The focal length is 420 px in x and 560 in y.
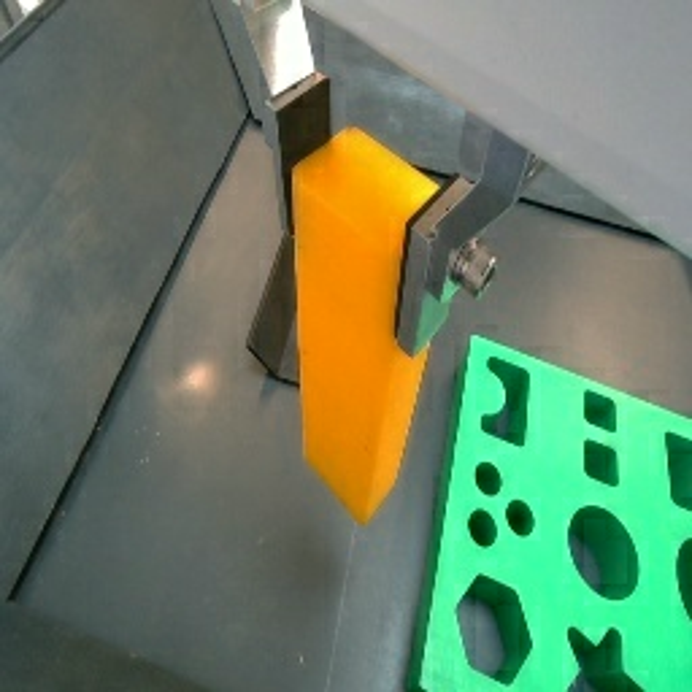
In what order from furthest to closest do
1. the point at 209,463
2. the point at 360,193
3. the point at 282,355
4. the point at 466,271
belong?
the point at 282,355 > the point at 209,463 > the point at 360,193 > the point at 466,271

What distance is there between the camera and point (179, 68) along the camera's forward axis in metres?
0.521

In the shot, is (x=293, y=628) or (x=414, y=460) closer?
(x=293, y=628)

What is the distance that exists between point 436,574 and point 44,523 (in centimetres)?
31.6

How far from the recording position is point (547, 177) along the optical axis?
54.9 cm

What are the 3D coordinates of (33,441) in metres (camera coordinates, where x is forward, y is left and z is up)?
(0.346, 0.252, -0.060)

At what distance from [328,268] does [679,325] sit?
1.699ft

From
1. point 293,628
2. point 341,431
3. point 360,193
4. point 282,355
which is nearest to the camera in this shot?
point 360,193

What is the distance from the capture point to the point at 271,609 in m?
0.335

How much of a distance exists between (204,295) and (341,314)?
34.1 cm

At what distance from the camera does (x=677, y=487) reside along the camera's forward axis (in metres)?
0.381

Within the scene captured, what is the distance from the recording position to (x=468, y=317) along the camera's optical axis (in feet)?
1.545

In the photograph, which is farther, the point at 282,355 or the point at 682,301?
the point at 682,301

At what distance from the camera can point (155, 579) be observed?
339 millimetres

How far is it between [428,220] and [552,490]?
0.951 ft

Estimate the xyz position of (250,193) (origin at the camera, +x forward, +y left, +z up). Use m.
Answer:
(0.538, 0.113, 0.146)

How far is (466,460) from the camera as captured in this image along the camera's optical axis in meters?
0.344

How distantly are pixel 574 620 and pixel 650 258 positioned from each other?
1.298 feet

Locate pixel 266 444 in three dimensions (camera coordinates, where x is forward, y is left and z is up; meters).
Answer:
(0.394, 0.067, -0.069)

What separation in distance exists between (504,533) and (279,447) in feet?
0.653

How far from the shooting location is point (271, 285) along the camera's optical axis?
0.429 metres

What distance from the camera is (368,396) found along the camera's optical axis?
17.5 cm

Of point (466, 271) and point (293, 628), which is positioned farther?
point (293, 628)
